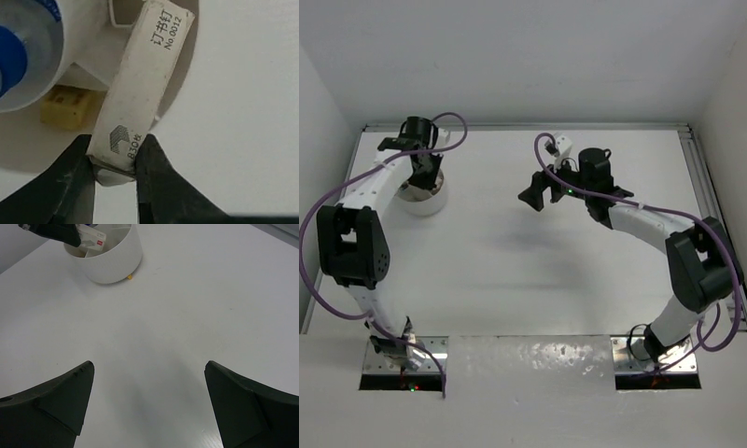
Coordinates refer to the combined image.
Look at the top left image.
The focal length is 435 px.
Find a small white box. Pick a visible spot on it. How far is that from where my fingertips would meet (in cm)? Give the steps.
Where the fingertips would meet: pixel (114, 141), depth ≈ 14.9 cm
Small white box: pixel (145, 71), depth ≈ 12.7 cm
Ahead = object depth - fingertip depth = 12.7 - 14.9 = -2.2 cm
Right of the fingertips ≈ 1.0 cm
Down from the fingertips ≈ -2.3 cm
Straight-line distance = sqrt(ahead^2 + right^2 + down^2) = sqrt((-2.2)^2 + 1.0^2 + (-2.3)^2) = 3.3 cm
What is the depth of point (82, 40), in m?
0.155
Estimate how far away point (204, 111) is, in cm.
26.8
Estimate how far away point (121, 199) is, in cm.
30.8
